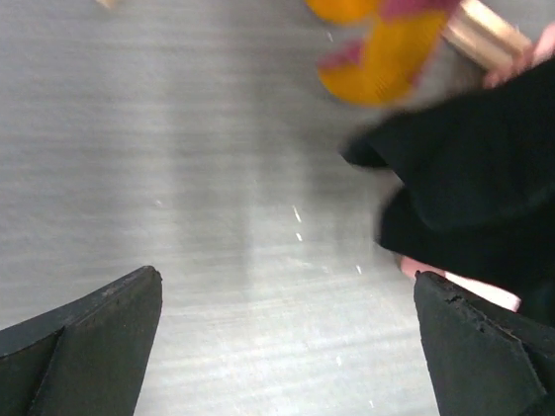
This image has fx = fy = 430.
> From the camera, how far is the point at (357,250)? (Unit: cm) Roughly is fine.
The depth is 34 cm.
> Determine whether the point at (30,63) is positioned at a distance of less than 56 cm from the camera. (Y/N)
Y
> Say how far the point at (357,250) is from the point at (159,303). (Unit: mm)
About 214 mm apart.
